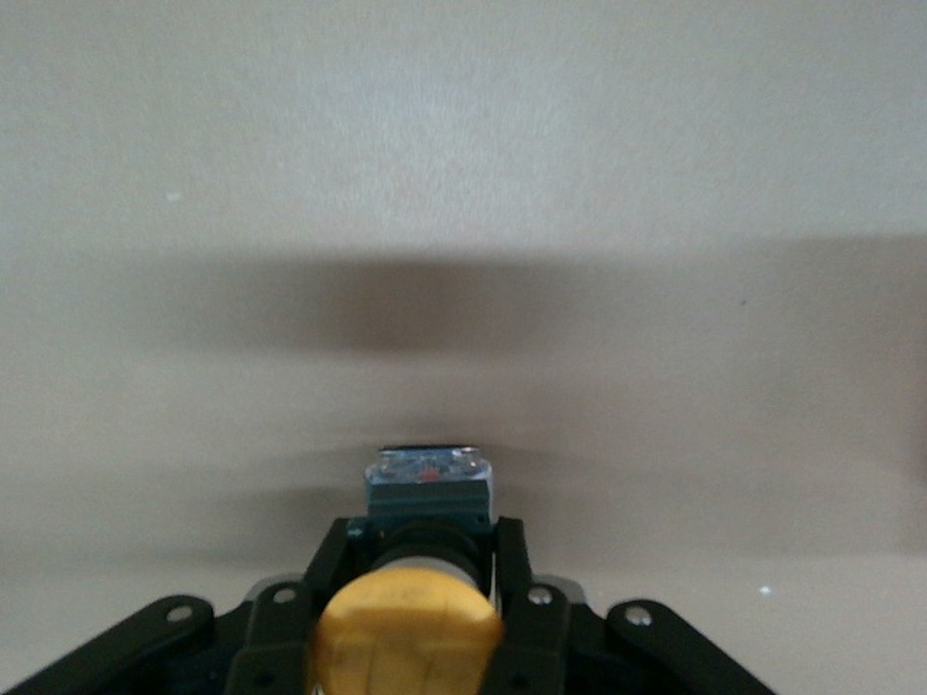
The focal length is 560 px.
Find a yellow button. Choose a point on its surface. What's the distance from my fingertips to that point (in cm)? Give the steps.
Where the fingertips would meet: at (430, 553), depth ≈ 16.4 cm
Yellow button: at (407, 630), depth ≈ 10.3 cm
Ahead = object depth − fingertip depth = 10.3 − 16.4 = -6.1 cm
Right of the fingertips ≈ 0.0 cm
Down from the fingertips ≈ -0.8 cm
Distance = √(ahead² + right² + down²) = √((-6.1)² + 0.0² + (-0.8)²) = 6.2 cm
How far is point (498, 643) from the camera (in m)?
0.10
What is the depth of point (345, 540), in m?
0.14
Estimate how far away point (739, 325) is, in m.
0.18
